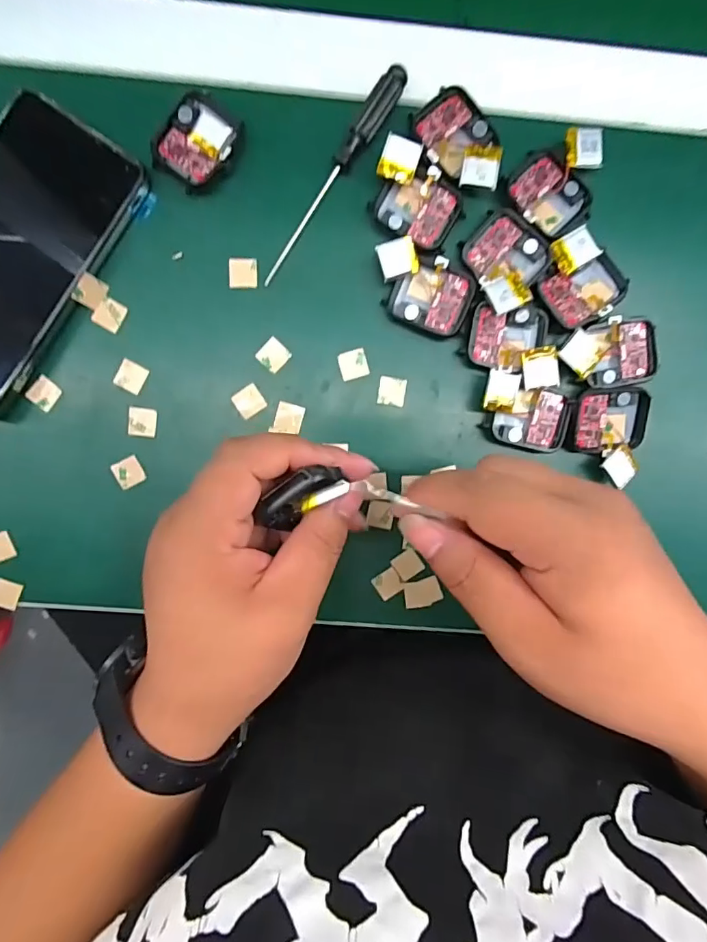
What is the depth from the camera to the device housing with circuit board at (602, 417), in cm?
28.6
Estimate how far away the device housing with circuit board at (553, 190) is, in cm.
27.9
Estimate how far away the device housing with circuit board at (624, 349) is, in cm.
28.6
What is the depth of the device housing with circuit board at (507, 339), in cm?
28.5
